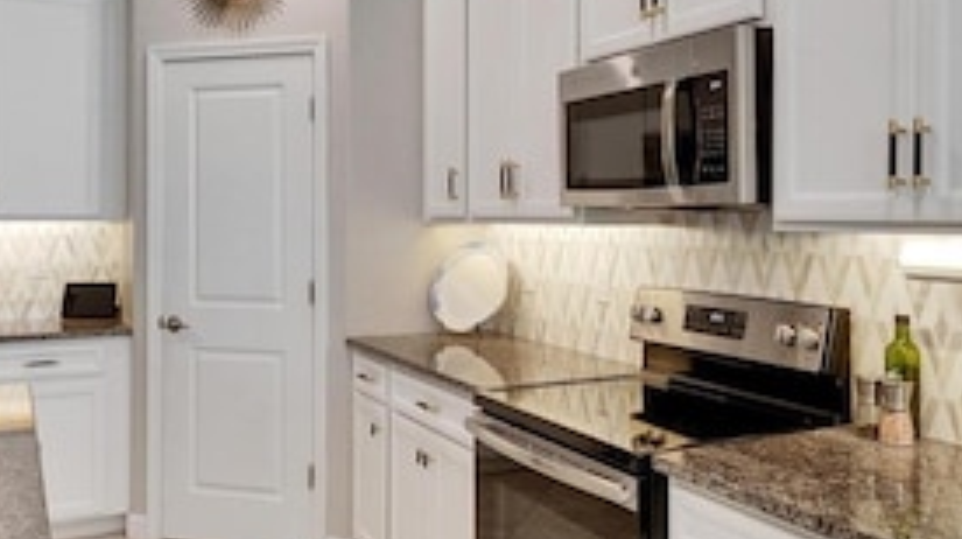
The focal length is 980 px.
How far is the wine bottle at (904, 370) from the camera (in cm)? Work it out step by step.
Edge pixels: (900, 313), (918, 432)
Actual size ≈ 25.6 cm
Size in the image = √((918 − 900)² + (432 − 313)²) = 120 px
Depth = focal length × actual size / size in the image = 980 × 25.6 / 120 = 209.1 cm
